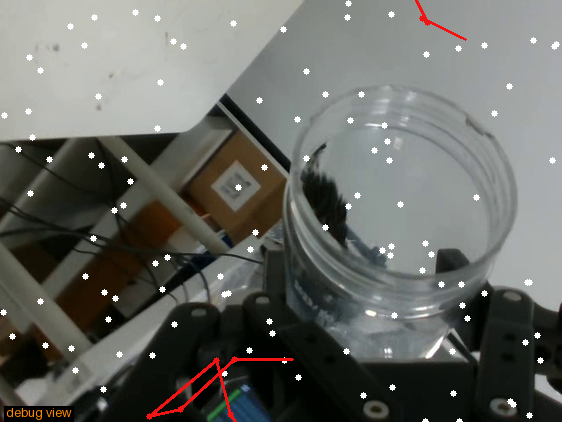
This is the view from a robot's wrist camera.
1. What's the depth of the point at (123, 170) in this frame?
The point at (123, 170) sits 4.8 feet from the camera.
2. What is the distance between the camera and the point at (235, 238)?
The point at (235, 238) has a depth from the camera of 4.8 feet.
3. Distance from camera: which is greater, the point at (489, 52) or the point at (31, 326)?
Of the pair the point at (489, 52) and the point at (31, 326), the one farther out is the point at (31, 326).
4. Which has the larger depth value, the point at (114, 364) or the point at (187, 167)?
When the point at (114, 364) and the point at (187, 167) are compared by camera distance, the farther is the point at (187, 167).
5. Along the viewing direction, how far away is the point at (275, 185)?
The camera's distance to the point at (275, 185) comes out to 4.6 feet.
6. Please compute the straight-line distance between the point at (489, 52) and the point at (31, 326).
The distance separating the point at (489, 52) and the point at (31, 326) is roughly 4.3 feet.
